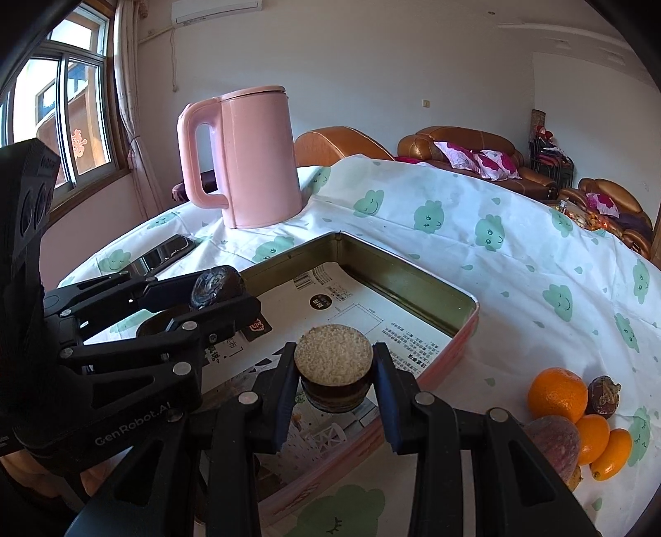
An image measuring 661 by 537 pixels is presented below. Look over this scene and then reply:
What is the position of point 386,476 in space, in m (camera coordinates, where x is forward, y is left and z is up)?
(0.107, -0.029, -0.104)

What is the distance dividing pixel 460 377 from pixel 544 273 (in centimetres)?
21.4

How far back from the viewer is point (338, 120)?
6.762 ft

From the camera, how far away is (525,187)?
2.046 meters

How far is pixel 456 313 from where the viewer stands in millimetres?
169

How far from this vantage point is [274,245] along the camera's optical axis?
0.989ft

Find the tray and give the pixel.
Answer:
(467,318)

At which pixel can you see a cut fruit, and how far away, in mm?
(334, 372), 98 mm

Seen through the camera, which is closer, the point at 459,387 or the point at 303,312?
the point at 459,387

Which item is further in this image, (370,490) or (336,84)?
(336,84)

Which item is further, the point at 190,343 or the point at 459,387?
the point at 459,387

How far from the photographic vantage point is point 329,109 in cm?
197.1

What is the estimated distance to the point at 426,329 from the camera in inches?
7.40

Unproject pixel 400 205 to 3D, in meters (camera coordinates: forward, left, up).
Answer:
(0.357, -0.100, 0.119)

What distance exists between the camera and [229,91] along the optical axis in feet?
5.191

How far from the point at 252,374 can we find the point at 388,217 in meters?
0.288

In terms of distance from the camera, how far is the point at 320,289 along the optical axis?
0.774 feet

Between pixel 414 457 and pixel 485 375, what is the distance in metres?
0.079

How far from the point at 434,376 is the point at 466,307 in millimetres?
61
